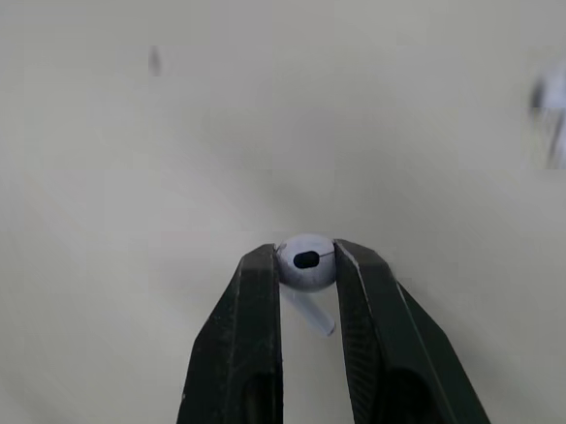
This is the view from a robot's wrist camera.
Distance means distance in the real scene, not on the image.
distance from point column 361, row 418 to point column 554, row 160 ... 11.8cm
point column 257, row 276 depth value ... 7.7cm
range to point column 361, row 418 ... 6.9cm
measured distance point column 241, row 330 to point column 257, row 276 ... 1.4cm
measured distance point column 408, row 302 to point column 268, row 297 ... 2.6cm
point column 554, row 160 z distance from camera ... 13.3cm
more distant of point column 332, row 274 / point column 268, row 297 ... point column 332, row 274
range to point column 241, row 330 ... 6.6cm
